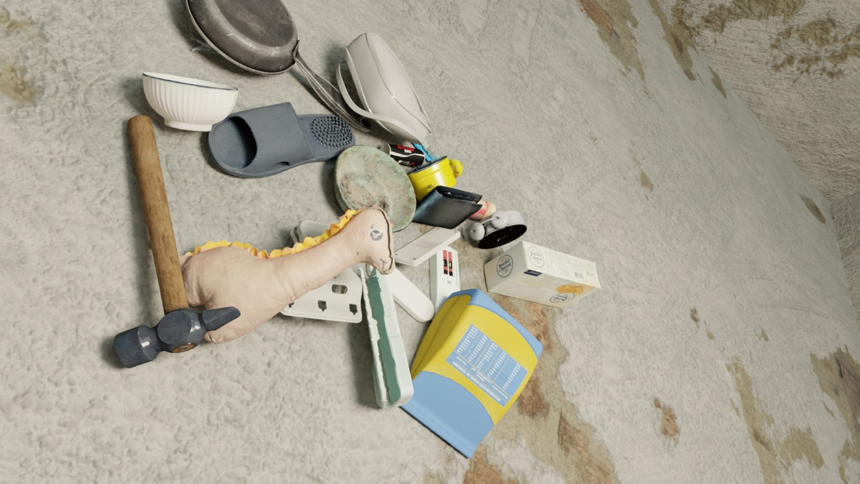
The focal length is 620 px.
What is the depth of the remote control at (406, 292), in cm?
96.8
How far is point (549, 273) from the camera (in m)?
1.117
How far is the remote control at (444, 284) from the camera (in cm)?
103.1
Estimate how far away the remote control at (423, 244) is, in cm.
102.2
